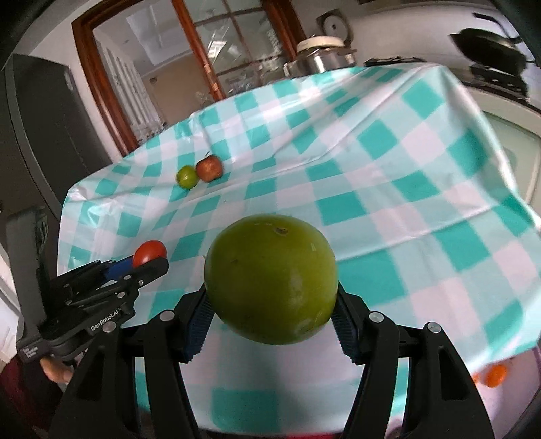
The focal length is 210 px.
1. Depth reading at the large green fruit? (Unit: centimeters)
Close to 7.4 cm.
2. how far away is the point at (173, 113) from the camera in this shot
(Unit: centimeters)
Maybe 316.5 cm.
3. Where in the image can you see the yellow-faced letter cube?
I can't tell, because I don't see any yellow-faced letter cube.
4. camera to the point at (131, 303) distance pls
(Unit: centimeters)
12.1 cm or so.
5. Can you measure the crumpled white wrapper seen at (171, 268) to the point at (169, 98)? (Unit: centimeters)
This photo doesn't show any crumpled white wrapper.
